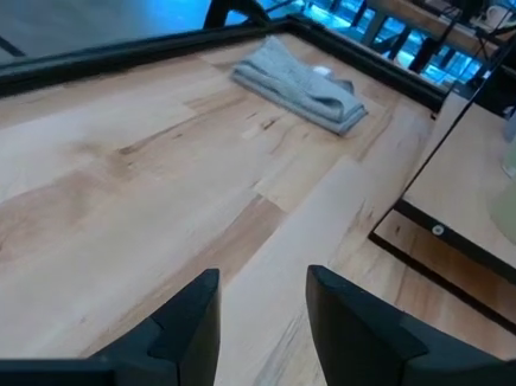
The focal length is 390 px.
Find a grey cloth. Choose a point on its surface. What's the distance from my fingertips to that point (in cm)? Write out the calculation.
Where the fingertips would meet: pixel (262, 284), depth ≈ 11.0 cm
Grey cloth: pixel (316, 96), depth ≈ 45.3 cm
Forward = object depth - fingertip depth = 45.3 - 11.0 = 34.3 cm
Right of the fingertips ≈ 9.5 cm
Down from the fingertips ≈ -16.2 cm
Distance = sqrt(forward^2 + right^2 + down^2) = sqrt(34.3^2 + 9.5^2 + (-16.2)^2) = 39.1 cm
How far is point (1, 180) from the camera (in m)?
0.238
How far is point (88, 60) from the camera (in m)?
0.358
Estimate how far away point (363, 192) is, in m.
0.370
